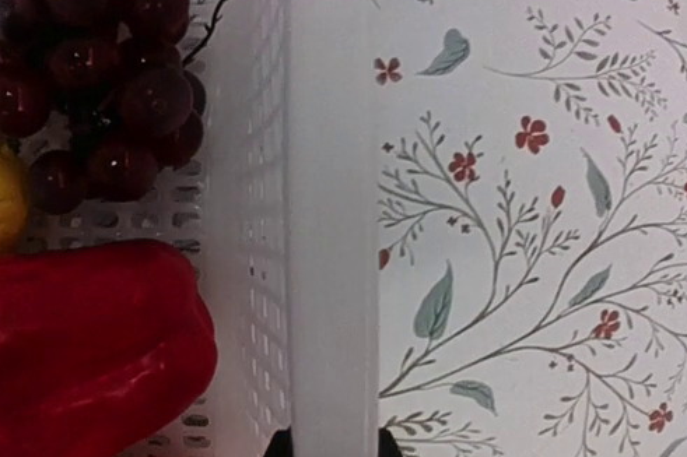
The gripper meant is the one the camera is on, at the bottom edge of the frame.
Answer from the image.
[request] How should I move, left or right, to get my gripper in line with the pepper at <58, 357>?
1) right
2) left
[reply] 2)
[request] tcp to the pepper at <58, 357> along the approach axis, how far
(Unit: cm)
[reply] 1.5 cm.
